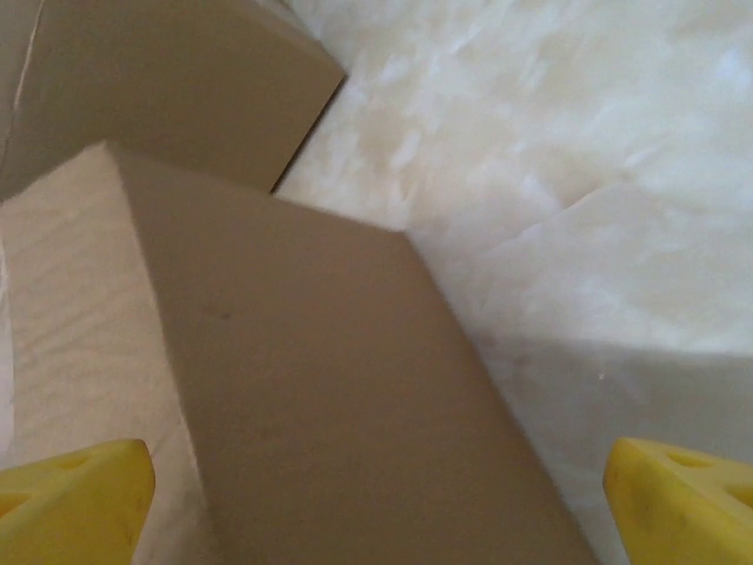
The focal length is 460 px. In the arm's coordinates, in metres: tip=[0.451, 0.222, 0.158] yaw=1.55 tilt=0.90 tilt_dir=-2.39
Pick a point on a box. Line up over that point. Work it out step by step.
Box: at (284, 352)
Where the gripper would land: (597, 404)
Gap right in the picture ≈ -0.054 m
Gap up in the picture ≈ 0.023 m
Picture right, in the arm's axes = (cos(yaw), sin(yaw)) = (cos(1.55), sin(1.55)) = (0.021, 1.000)
Picture up, in the arm's axes = (-sin(yaw), cos(yaw)) = (-1.000, 0.021)
Move = gap right * picture right + gap up * picture up = -0.054 * (0.021, 1.000) + 0.023 * (-1.000, 0.021) = (-0.024, -0.054) m
Goal = tip + move = (0.451, 0.222) + (-0.024, -0.054) = (0.427, 0.168) m
Distance to move = sqrt((-0.024)^2 + (-0.054)^2) = 0.059 m
Lined up before moving (within 0.02 m)? 0.059 >= 0.02, so no
